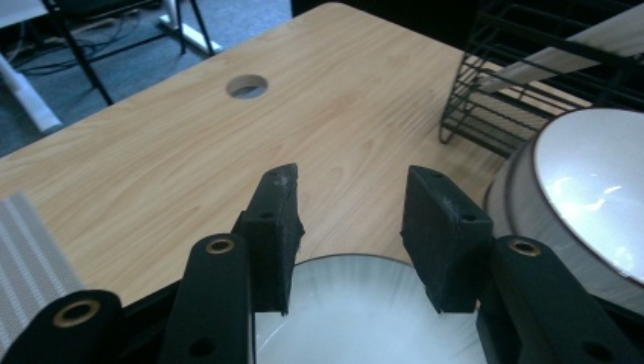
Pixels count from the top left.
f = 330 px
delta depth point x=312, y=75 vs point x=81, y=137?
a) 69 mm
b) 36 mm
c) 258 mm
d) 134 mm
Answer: a) 69 mm
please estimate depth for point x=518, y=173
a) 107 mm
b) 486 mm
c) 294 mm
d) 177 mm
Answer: d) 177 mm
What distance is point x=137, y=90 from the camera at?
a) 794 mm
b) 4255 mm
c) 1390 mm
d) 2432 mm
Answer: c) 1390 mm
